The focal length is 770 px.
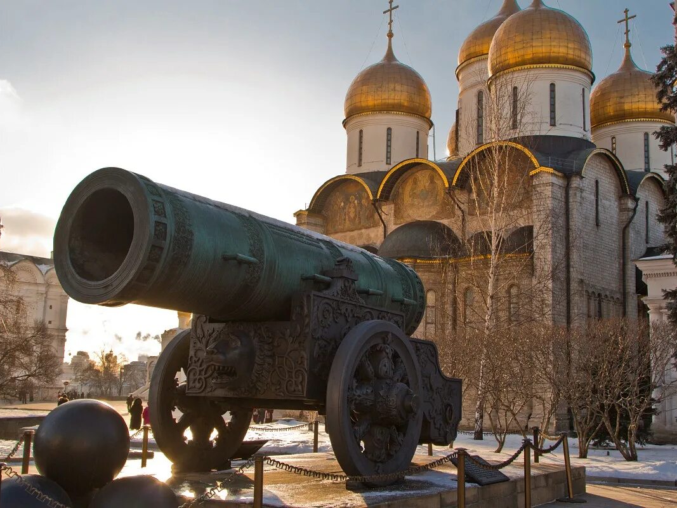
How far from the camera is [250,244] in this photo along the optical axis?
5.16 m

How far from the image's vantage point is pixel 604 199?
73.6 feet

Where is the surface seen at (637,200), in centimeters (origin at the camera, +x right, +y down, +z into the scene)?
(913, -163, 2343)

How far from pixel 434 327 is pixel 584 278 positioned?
14.2 ft

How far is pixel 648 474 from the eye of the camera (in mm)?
11154

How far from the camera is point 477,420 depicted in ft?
53.4

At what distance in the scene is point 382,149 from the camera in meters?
27.7

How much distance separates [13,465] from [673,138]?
9.85m

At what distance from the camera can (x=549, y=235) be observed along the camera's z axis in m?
20.1

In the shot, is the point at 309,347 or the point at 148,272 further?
the point at 309,347

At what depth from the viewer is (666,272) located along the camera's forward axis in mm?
18662

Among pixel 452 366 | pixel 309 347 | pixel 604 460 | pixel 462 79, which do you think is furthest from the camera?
pixel 462 79

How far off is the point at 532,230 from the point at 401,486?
16.2 metres

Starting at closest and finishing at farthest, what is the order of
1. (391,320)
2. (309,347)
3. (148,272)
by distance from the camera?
(148,272), (309,347), (391,320)

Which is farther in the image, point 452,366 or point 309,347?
point 452,366

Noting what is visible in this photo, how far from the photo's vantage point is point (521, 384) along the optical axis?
14.6m

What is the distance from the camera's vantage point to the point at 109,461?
488 centimetres

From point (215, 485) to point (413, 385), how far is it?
1.66 meters

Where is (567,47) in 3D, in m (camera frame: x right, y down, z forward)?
(7.02, -6.31, 23.55)

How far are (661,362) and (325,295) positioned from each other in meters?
11.6

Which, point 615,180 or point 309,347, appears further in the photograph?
point 615,180

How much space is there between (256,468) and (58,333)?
44957 mm

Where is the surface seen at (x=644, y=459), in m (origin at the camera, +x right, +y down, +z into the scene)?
(5.46, 3.67, 13.72)
